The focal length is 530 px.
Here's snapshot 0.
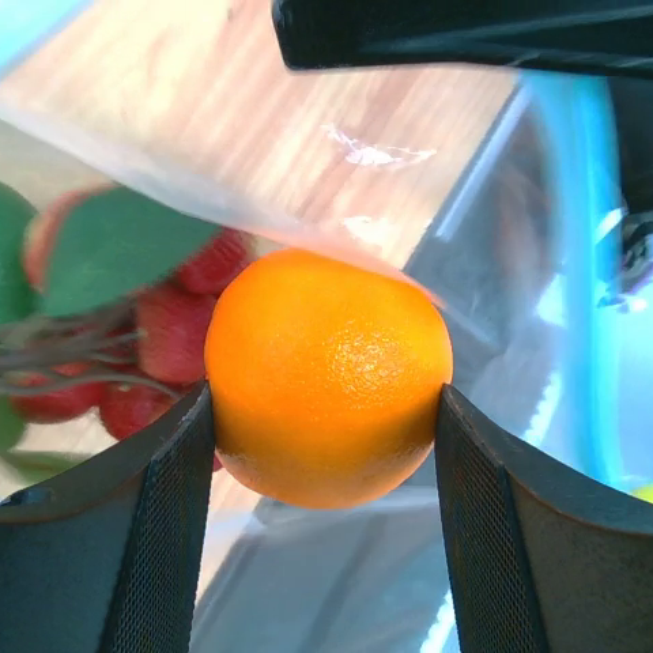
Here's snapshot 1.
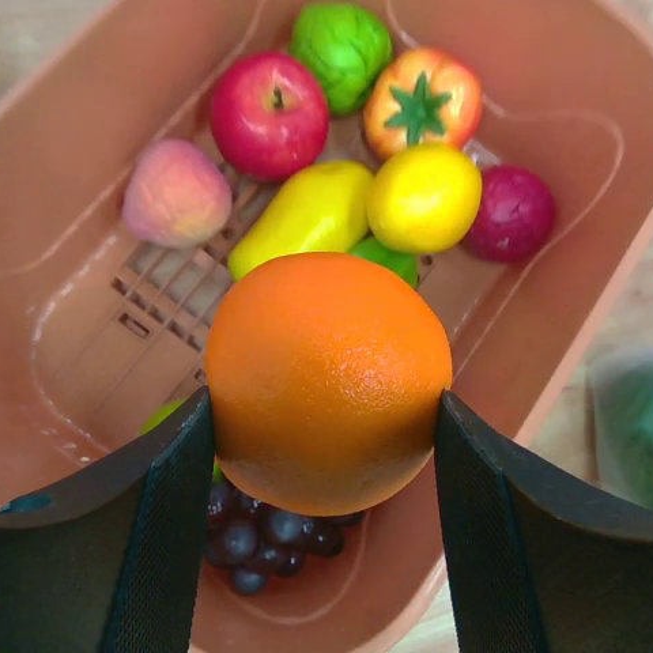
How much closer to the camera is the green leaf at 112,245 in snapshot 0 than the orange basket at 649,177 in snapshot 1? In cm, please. 13
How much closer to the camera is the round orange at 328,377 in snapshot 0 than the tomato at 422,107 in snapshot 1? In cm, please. 22
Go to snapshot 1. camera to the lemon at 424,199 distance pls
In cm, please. 31
